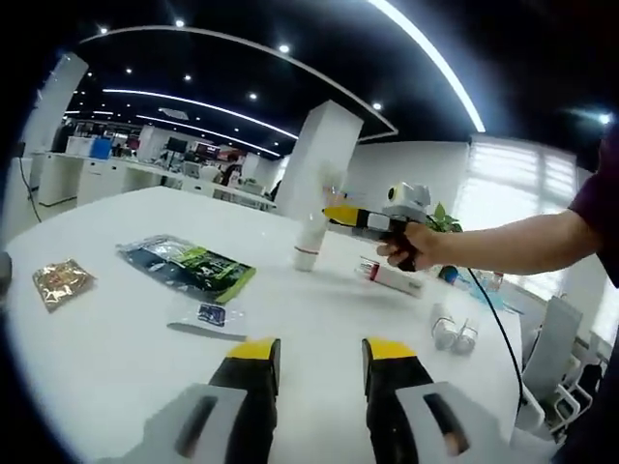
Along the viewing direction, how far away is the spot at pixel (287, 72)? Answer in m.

~2.315 metres

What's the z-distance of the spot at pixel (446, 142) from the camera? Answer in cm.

~234.9 centimetres

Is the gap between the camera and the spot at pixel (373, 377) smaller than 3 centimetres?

no

